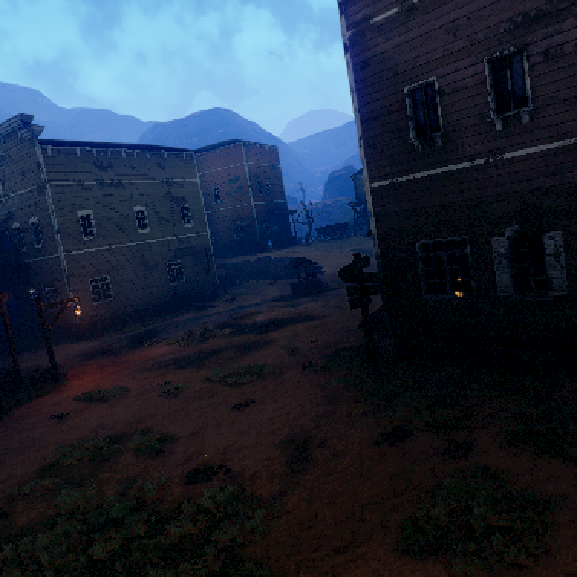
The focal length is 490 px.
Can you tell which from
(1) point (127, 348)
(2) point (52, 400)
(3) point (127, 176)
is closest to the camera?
(2) point (52, 400)

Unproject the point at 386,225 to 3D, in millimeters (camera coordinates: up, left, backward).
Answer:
(1712, -2658, -13282)

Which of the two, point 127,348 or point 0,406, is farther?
point 127,348

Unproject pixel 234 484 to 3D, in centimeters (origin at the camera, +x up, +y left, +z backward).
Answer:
(-340, 93, -855)

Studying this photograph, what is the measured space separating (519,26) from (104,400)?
582 inches

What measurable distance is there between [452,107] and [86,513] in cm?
1136

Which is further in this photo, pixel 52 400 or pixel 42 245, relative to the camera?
pixel 42 245

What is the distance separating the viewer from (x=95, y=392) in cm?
1634

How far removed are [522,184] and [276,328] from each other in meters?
13.1

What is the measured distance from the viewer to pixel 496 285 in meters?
11.5

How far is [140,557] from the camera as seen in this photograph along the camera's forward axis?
6963mm

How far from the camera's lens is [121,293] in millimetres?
30675

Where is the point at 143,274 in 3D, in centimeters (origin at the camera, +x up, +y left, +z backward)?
(92, 953, -3207)

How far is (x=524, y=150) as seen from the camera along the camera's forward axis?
10506 mm

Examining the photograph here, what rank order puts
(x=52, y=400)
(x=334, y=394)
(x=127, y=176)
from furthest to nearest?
1. (x=127, y=176)
2. (x=52, y=400)
3. (x=334, y=394)

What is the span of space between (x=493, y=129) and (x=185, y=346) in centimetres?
1511

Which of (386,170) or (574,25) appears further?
(386,170)

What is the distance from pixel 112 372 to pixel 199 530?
1263cm

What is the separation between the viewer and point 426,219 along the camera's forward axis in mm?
12432

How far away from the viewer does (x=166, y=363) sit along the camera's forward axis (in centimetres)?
1890

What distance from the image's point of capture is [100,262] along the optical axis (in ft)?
97.1

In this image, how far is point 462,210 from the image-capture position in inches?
461

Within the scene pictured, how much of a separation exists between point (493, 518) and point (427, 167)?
8.30 m
